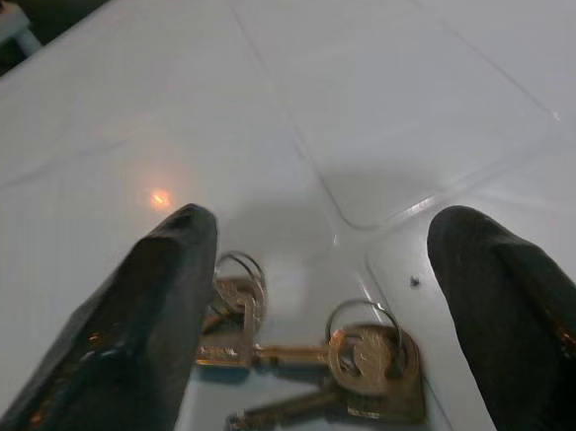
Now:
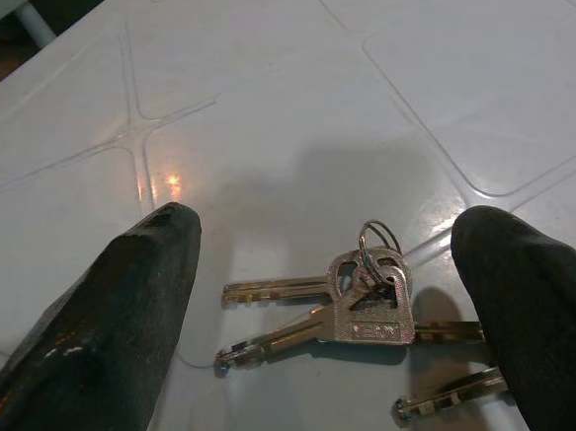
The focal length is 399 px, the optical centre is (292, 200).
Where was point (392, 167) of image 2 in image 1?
[279, 201]
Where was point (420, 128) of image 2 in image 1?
[312, 165]
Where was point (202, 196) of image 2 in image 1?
[108, 227]
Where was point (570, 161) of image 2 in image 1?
[436, 197]
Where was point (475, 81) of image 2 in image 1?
[372, 121]
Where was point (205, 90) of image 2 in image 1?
[133, 127]
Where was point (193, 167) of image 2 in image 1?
[107, 199]
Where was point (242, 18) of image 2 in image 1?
[181, 58]
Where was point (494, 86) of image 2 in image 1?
[387, 126]
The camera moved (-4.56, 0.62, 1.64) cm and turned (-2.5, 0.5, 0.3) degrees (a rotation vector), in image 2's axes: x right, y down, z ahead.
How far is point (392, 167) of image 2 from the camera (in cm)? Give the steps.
Same point in image 1: (279, 201)
Lens distortion: small
Without the rotation = (279, 201) rotated by (2.5, -0.5, -0.3) degrees = (275, 184)
Parallax in x = 275 - 392 = -117 px
Pixels from centre = 275 - 292 = -17 px
Depth = (focal length × move right - pixels from centre × move ahead) / parallax = (399 × (-4.56) - (-17) × 1.64) / (-117) = (-1819.44 - (-27.88)) / (-117) = -1791.56 / (-117) = 15.3 cm
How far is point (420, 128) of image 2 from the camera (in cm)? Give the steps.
Same point in image 1: (312, 165)
Lens distortion: small
Without the rotation = (312, 165) rotated by (2.5, -0.5, -0.3) degrees = (308, 147)
Parallax in x = 308 - 420 = -112 px
Pixels from centre = 308 - 292 = 16 px
Depth = (focal length × move right - pixels from centre × move ahead) / parallax = (399 × (-4.56) - 16 × 1.64) / (-112) = (-1819.44 - 26.24) / (-112) = -1845.68 / (-112) = 16.5 cm
